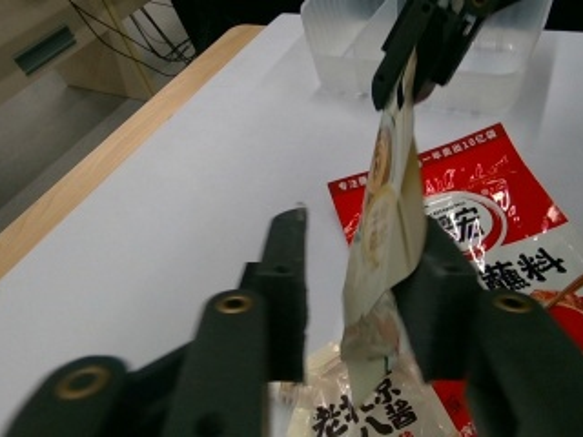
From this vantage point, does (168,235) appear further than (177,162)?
No

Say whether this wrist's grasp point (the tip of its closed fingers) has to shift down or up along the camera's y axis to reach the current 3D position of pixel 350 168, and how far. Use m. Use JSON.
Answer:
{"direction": "up", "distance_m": 0.055}

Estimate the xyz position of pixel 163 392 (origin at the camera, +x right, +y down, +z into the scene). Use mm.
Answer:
(-21, 28, 65)

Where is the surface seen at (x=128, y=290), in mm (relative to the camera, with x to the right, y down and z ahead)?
(-137, 61, 339)

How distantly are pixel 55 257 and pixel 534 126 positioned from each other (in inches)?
18.42

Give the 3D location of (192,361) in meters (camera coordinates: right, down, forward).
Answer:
(-0.015, 0.021, 0.059)

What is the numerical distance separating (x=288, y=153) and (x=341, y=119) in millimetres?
73

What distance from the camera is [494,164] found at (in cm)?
32.0

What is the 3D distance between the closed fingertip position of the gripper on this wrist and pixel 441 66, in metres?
0.080

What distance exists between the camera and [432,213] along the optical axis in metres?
0.314

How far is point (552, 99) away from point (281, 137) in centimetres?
27.6

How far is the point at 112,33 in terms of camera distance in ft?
4.868

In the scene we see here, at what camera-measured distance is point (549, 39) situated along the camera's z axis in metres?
0.438

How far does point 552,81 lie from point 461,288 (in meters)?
0.428

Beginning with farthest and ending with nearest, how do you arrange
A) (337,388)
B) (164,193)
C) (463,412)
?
(164,193) → (337,388) → (463,412)

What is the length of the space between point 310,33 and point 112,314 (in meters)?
0.340

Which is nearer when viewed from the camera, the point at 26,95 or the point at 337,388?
the point at 337,388

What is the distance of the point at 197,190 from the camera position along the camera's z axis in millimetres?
400

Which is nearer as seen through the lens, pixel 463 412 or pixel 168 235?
pixel 463 412

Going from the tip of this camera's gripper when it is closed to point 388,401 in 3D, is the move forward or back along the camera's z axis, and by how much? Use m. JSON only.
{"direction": "forward", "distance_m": 0.118}

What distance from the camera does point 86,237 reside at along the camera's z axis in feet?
1.278

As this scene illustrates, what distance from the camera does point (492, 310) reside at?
68 mm

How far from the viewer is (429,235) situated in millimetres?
89

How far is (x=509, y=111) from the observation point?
380mm

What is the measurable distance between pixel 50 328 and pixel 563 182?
439 millimetres

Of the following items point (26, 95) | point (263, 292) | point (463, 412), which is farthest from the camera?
point (26, 95)

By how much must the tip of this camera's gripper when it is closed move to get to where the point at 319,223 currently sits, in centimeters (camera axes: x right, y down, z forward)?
(1.0, -0.4, 23.0)
